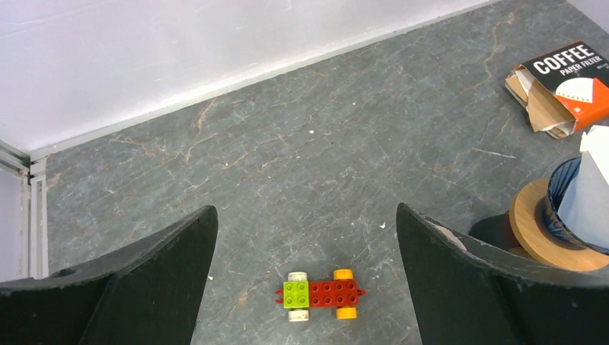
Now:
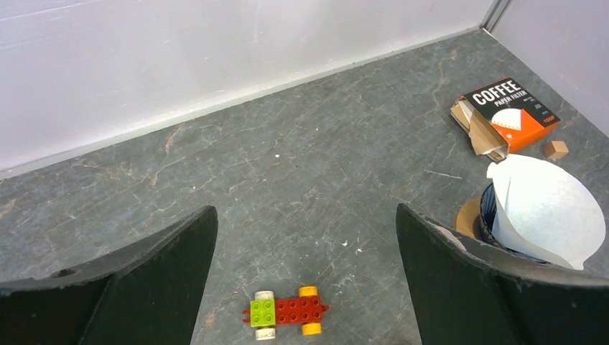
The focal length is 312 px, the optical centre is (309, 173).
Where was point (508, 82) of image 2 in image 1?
[579, 47]
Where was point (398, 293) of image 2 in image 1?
hidden
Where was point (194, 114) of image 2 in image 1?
[226, 89]
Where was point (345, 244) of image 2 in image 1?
[382, 226]
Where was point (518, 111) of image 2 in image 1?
[590, 81]
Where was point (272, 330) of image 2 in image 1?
[305, 313]
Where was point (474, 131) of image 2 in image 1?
[533, 105]
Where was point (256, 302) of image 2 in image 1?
[289, 284]
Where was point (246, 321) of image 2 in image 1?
[279, 302]
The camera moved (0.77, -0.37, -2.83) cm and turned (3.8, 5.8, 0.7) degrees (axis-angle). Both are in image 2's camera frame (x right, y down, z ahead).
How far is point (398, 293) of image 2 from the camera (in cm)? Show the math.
Same point in image 1: hidden, so can't triangulate
Depth by eye ≈ 46.9 cm
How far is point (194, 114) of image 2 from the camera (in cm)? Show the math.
Same point in image 1: (226, 89)
Lens distortion: small
With the camera's turn undone = (226, 89) rotated by (-3.8, -5.8, -0.7) degrees = (192, 110)
Shift in y = 110 − 114 = -4 px, too small to triangulate
Depth by eye ≈ 62.2 cm
